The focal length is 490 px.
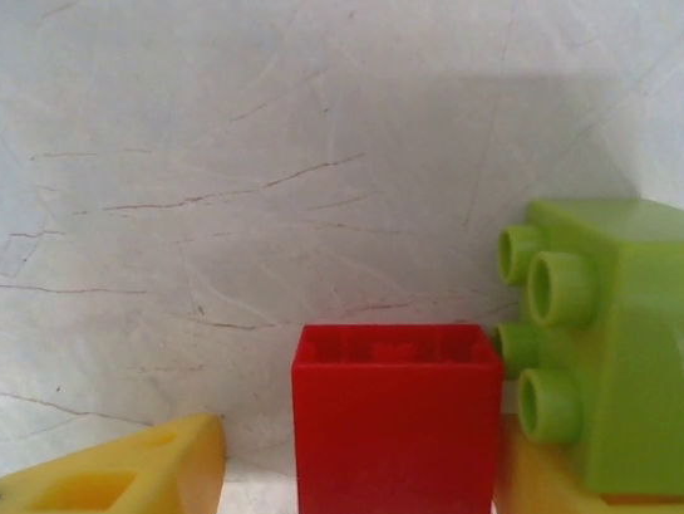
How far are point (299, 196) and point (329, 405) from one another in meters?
0.03

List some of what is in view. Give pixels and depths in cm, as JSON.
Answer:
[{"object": "red brick", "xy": [395, 434], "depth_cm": 7.4}, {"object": "lime brick", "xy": [640, 353], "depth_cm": 5.2}]

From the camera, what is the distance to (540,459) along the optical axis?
0.226 ft

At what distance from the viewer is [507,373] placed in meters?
0.08

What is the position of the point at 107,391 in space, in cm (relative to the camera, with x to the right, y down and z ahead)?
(-4.4, 2.5, 9.3)

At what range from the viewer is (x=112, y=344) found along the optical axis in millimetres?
90

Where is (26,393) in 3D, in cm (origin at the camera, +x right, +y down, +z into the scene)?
(-6.0, 2.6, 9.4)

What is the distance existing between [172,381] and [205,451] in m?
0.02

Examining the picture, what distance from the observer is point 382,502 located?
77 mm

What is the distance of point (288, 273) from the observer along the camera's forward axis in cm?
8.5

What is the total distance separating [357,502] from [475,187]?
0.175 feet

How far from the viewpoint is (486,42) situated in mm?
74

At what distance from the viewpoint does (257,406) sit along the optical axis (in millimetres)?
93

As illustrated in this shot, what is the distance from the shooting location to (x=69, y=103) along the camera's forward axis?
0.08 metres

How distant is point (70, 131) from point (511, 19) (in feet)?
0.24
